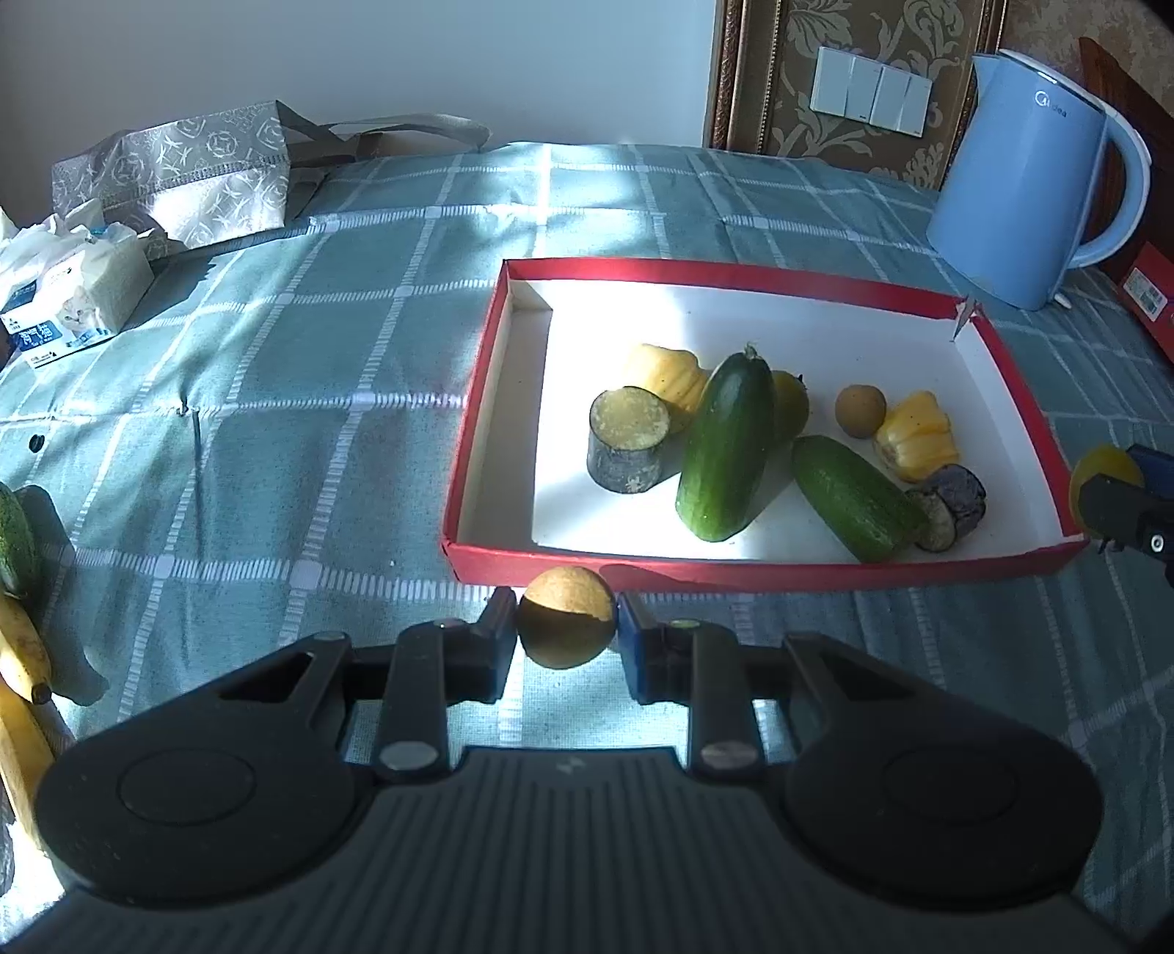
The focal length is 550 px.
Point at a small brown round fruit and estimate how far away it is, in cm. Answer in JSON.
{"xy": [569, 607], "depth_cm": 14.2}
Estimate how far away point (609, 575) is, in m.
0.19
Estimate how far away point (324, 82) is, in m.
0.51
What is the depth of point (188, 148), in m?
0.33
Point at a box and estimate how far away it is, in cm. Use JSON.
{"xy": [523, 511], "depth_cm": 23.3}
